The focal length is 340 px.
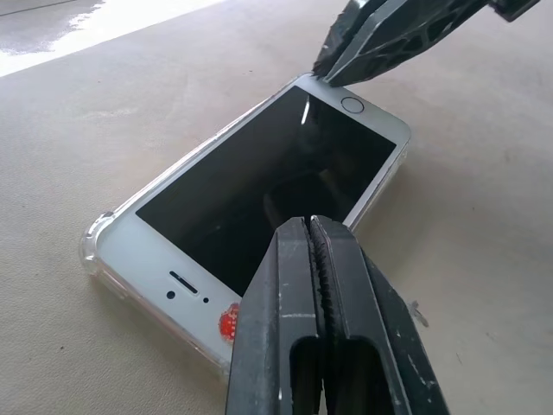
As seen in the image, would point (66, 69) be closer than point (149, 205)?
No

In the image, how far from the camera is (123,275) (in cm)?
8.5

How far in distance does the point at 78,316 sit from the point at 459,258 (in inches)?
5.00

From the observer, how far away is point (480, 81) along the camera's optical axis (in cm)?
21.3

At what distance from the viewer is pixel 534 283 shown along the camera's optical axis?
0.423 ft

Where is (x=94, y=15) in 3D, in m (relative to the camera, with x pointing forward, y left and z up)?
(0.159, 0.087, 0.091)

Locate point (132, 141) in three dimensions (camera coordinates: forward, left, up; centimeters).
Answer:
(12.3, 5.2, 2.4)

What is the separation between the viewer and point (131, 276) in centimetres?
8.6

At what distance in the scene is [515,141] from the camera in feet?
0.604

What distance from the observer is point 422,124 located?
0.173m

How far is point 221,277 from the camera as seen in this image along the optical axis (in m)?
0.090

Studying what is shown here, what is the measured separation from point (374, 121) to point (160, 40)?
0.108m

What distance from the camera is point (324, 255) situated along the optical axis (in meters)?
0.075

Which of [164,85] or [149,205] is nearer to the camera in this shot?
[149,205]

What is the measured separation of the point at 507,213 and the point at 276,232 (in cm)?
11.4

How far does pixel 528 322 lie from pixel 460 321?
1.09 inches

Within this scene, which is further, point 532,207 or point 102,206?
point 532,207
